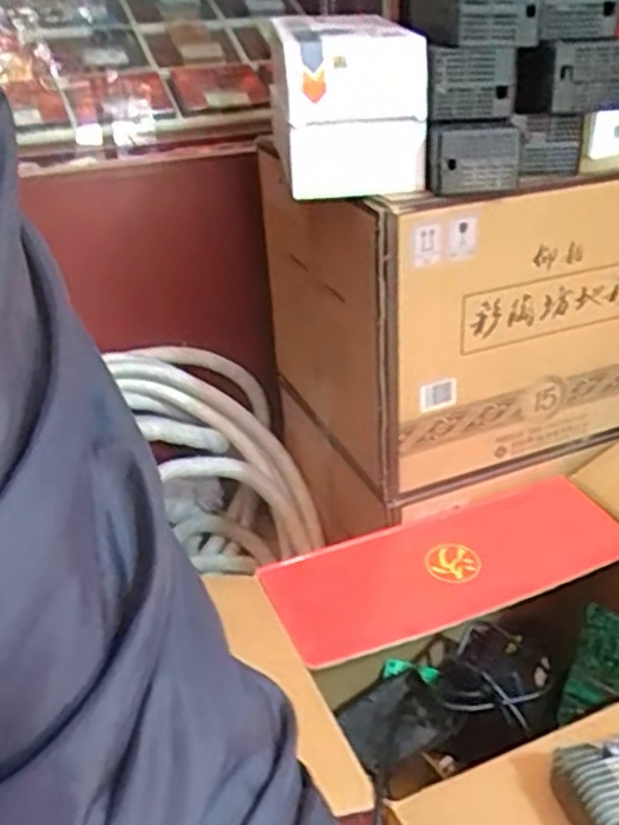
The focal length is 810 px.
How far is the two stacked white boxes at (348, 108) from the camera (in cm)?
70.4
